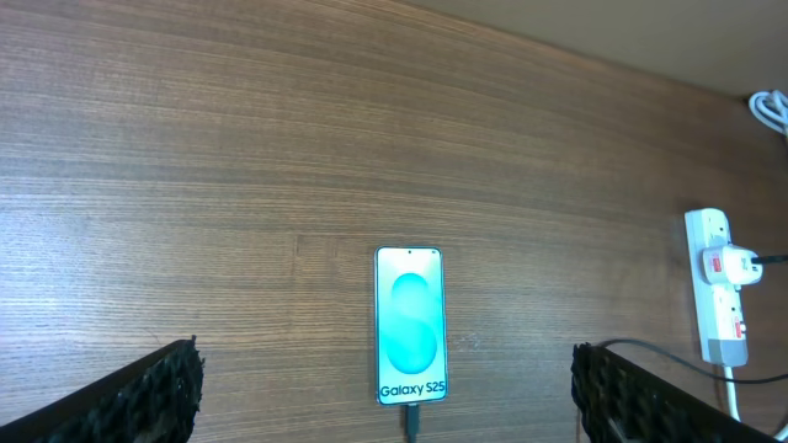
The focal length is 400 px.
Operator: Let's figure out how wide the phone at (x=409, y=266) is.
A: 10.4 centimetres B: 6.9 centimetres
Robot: B
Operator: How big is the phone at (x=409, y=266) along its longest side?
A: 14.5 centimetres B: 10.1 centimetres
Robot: A
